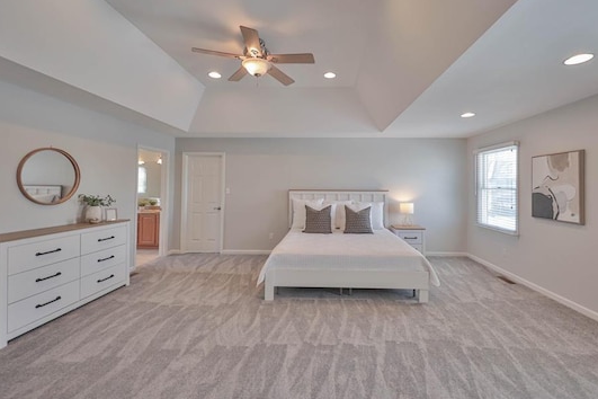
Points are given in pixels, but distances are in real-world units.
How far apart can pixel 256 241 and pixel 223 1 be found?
13.5 feet

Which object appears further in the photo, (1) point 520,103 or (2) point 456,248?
(2) point 456,248

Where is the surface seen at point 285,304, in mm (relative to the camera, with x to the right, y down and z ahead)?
(-130, 1223, 3097)

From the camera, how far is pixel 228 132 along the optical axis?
500 centimetres

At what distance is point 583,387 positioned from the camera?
1630 mm

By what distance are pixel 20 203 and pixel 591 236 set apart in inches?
234

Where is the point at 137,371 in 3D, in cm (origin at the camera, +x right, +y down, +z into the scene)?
(-116, 126, 206)

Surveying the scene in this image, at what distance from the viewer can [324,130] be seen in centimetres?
474

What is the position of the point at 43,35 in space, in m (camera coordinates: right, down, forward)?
(-2.09, -1.36, 2.40)

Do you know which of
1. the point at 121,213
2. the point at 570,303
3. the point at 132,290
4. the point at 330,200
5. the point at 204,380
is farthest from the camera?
the point at 330,200

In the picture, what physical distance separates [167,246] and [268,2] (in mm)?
4795

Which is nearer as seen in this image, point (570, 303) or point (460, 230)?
point (570, 303)

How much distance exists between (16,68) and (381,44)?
3311 millimetres

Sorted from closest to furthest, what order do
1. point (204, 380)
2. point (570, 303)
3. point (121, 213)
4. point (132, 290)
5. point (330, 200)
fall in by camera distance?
point (204, 380) → point (570, 303) → point (132, 290) → point (121, 213) → point (330, 200)

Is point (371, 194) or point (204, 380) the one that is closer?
point (204, 380)

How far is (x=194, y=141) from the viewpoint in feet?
18.7

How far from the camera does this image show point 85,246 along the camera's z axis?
3.22 m

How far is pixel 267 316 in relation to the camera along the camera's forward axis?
2847 mm

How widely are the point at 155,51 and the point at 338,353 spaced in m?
3.86

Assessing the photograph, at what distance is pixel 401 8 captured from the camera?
203 centimetres

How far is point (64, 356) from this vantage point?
228 centimetres

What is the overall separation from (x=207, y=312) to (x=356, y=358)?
1691 mm

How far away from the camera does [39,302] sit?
8.89 feet
